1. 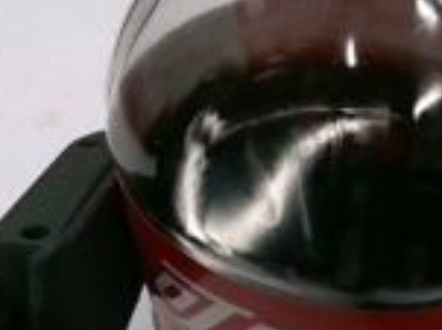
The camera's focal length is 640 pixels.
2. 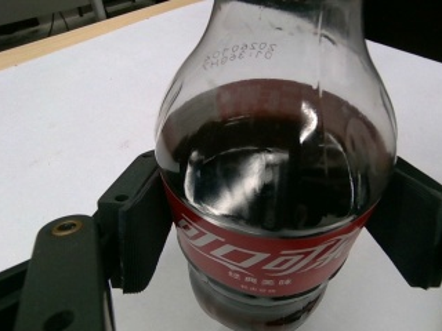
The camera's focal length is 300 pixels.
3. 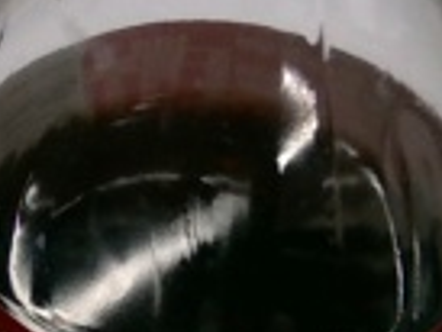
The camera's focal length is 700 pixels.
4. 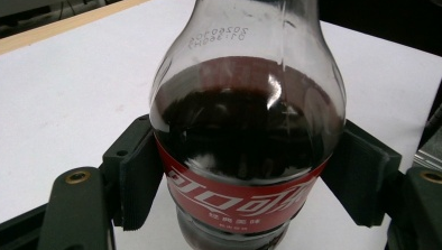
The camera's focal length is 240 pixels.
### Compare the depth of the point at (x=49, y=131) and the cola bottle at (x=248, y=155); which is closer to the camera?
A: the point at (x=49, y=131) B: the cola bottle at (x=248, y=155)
B

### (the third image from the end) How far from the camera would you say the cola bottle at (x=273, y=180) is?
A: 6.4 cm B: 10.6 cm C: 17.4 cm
A

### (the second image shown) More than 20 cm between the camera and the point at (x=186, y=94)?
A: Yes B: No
B

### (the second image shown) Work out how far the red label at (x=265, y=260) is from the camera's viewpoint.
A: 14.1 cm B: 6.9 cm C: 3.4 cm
B

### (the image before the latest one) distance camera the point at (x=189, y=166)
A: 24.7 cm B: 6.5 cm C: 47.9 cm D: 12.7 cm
B

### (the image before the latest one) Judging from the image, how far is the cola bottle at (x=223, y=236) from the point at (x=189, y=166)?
0.7 cm

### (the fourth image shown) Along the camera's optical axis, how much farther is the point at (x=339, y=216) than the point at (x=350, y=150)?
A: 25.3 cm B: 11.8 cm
B

